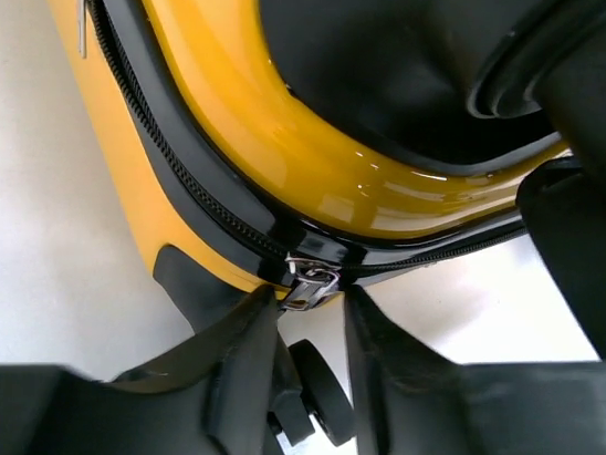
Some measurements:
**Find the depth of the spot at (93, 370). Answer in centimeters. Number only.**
21.0

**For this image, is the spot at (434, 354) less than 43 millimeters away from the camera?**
no

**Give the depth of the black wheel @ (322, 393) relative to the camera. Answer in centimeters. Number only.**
19.2

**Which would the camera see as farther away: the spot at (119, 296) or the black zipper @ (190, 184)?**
spot at (119, 296)

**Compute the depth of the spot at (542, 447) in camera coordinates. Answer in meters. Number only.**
0.028

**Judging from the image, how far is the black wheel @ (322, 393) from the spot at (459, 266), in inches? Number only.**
7.5

